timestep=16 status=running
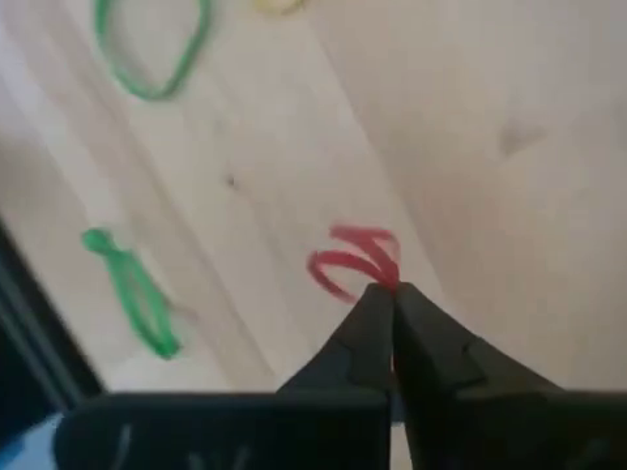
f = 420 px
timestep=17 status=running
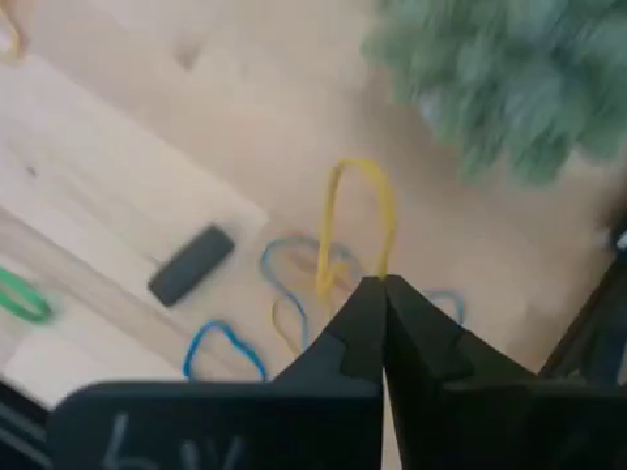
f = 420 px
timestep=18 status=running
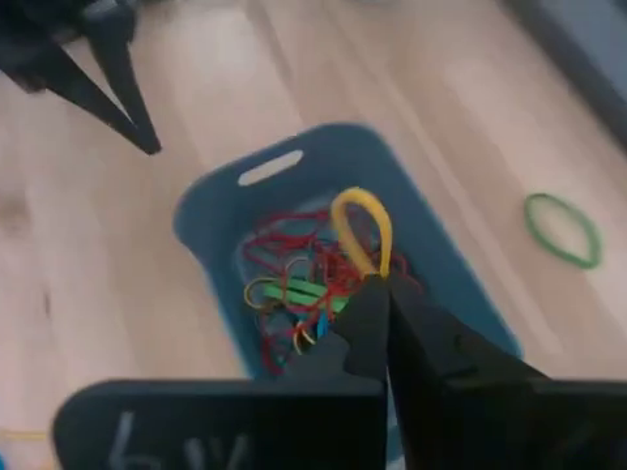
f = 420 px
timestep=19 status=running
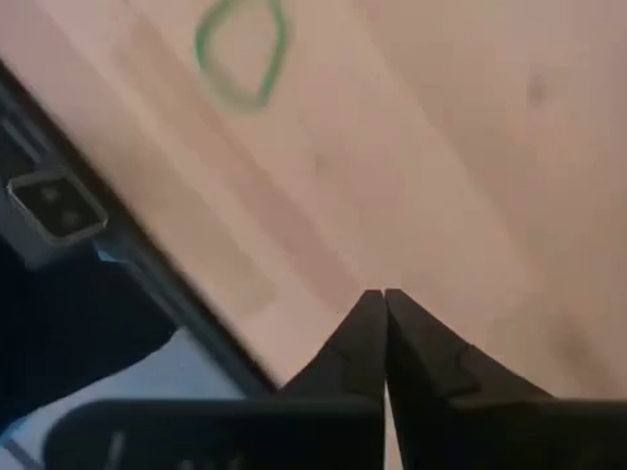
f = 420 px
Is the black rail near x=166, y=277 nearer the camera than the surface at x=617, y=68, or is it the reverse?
the surface at x=617, y=68
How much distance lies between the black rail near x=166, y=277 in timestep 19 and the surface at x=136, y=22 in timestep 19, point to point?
Best guess: 15.5cm.
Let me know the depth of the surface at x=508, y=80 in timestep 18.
Roughly 38.7cm from the viewpoint.
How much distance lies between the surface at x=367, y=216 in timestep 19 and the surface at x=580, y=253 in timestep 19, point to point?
~12.3cm
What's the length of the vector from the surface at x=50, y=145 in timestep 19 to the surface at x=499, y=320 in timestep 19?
Estimated: 30.1cm.
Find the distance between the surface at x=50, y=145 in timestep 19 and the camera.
Depth: 27.5cm.
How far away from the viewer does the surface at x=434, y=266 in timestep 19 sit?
Roughly 25.2cm from the viewpoint.
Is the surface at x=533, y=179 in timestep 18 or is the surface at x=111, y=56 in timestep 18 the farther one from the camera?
Farther: the surface at x=533, y=179 in timestep 18
